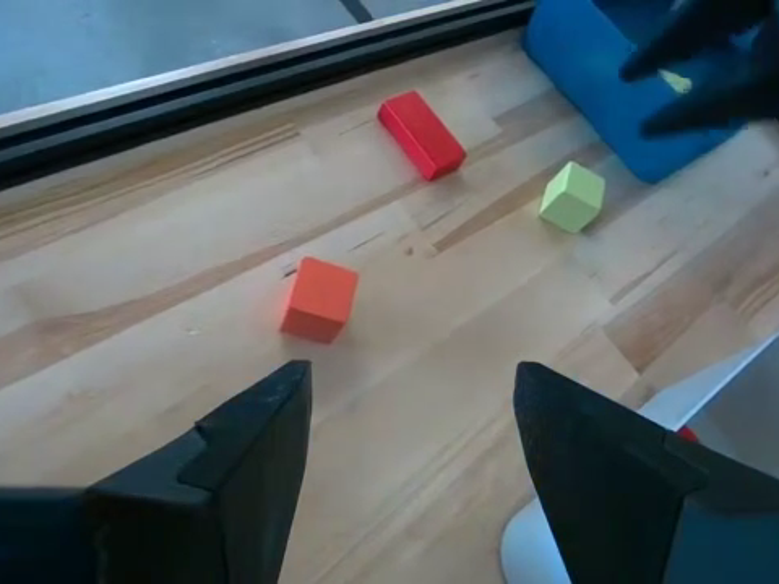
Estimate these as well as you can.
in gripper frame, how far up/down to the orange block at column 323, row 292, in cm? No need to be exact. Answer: 3 down
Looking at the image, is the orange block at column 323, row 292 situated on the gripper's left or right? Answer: left
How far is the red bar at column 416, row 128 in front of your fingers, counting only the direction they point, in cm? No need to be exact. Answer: 27
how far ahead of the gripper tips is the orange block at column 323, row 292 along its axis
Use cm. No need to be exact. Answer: 15
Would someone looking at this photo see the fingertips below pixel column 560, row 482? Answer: no
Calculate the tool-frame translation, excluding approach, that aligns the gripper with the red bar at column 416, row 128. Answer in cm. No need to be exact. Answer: 2 right, 4 up
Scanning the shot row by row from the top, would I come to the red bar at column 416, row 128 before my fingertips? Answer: yes
